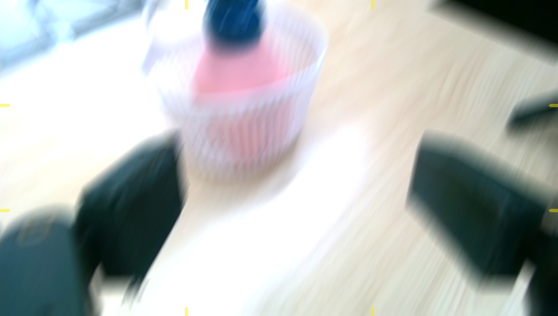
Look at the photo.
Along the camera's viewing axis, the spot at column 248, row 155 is 24 cm out.
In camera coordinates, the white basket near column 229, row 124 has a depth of 20 cm.
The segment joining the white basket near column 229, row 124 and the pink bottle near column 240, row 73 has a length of 4 cm.
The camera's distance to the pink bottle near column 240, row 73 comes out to 19 cm.
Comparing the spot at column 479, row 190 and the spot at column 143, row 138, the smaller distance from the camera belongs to the spot at column 479, row 190.
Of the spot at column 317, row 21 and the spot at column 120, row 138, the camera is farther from the spot at column 317, row 21.
